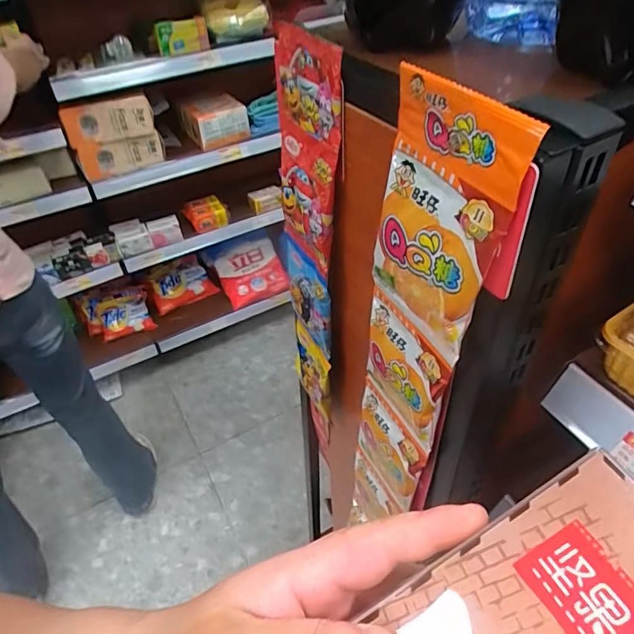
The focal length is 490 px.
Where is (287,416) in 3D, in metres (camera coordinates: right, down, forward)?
(-0.106, 0.360, 1.764)

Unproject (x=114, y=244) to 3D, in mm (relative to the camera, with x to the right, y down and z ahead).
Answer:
(-683, -243, 1636)

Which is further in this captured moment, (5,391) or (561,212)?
(5,391)

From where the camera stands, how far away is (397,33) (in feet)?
1.207

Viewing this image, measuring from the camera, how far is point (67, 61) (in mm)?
1346

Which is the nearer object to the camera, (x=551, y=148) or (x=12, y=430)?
(x=551, y=148)

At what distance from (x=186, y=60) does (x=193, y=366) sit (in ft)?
3.939

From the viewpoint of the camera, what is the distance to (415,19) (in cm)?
36.7

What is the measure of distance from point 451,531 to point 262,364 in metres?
1.794

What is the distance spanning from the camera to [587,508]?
0.188 metres

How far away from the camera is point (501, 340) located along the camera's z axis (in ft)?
0.954

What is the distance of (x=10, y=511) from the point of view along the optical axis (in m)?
1.204

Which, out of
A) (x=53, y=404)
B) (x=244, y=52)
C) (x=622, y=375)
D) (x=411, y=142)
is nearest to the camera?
(x=411, y=142)

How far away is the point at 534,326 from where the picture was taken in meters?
0.299

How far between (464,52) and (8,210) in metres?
1.394

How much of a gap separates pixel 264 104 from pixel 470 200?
55.32 inches

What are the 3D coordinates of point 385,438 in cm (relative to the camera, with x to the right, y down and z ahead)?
(6.1, 10.9, 43.6)

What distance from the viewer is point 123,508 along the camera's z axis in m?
1.509

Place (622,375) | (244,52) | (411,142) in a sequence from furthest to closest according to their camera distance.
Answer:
(244,52) > (622,375) > (411,142)

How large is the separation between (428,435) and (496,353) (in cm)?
10.3

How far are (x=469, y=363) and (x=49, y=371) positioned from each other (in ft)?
3.697

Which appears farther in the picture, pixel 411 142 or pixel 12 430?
pixel 12 430

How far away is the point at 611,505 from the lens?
0.185 m
